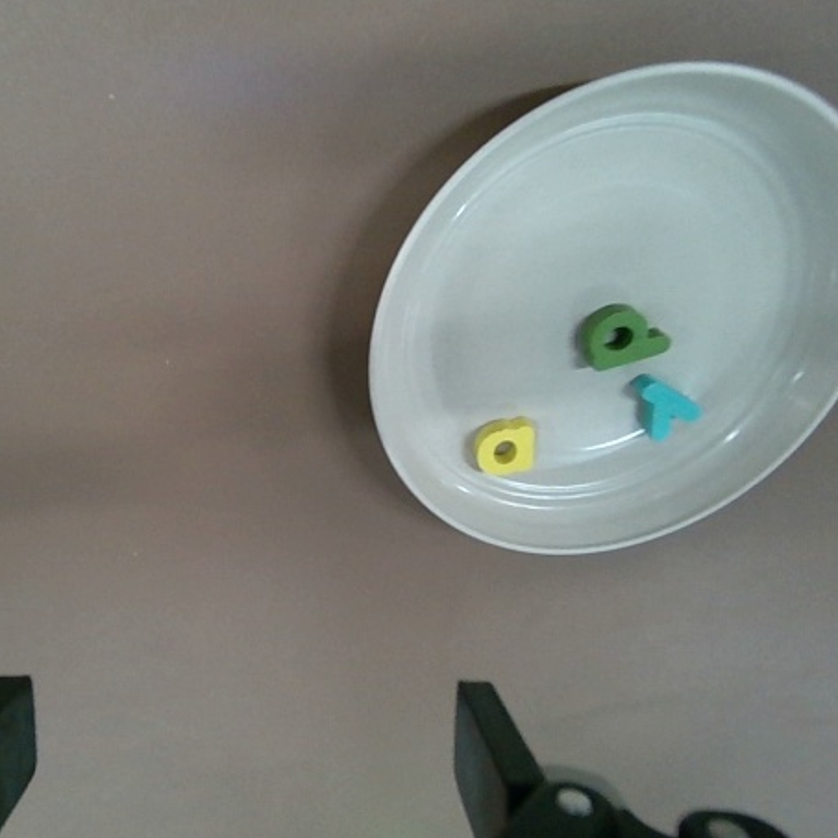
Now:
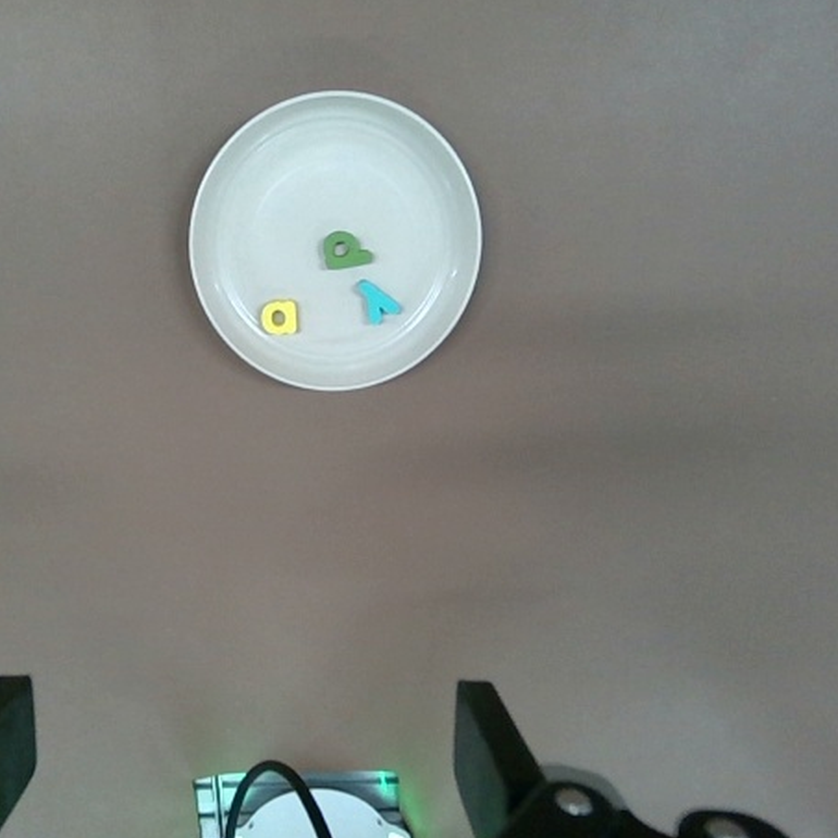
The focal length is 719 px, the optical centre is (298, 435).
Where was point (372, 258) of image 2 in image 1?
[669, 344]
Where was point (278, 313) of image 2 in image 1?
[505, 445]
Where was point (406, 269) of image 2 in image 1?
[724, 356]
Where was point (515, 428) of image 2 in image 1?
[837, 552]
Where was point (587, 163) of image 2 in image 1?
out of view
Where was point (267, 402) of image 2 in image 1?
[470, 556]
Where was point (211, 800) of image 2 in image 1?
out of view
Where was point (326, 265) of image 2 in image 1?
[589, 360]
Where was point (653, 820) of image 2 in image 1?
on the gripper
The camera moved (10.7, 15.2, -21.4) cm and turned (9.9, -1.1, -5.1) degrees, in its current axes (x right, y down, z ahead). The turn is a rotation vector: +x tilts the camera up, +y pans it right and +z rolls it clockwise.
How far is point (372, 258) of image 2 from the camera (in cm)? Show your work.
In image 1: (669, 344)
Lens distortion: small
Without the rotation = (669, 344) rotated by (-9.9, 1.1, 5.1) degrees = (687, 502)
Parallax in x = 687 - 372 = 315 px
Pixels from centre = 687 - 298 = 389 px
Depth = (focal length * move right - pixels from centre * move ahead) / parallax = (719 * 10.7 - 389 * (-21.4)) / 315 = (7693.3 - (-8324.6)) / 315 = 16017.9 / 315 = 50.9 cm
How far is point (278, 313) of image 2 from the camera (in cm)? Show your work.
In image 1: (505, 445)
Lens distortion: small
Without the rotation = (505, 445) rotated by (-9.9, 1.1, 5.1) degrees = (517, 591)
Parallax in y = 591 - 313 = 278 px
Pixels from centre = 591 - 435 = 156 px
Depth = (focal length * move down - pixels from centre * move ahead) / parallax = (719 * 15.2 - 156 * (-21.4)) / 278 = (10928.8 - (-3338.4)) / 278 = 14267.2 / 278 = 51.3 cm
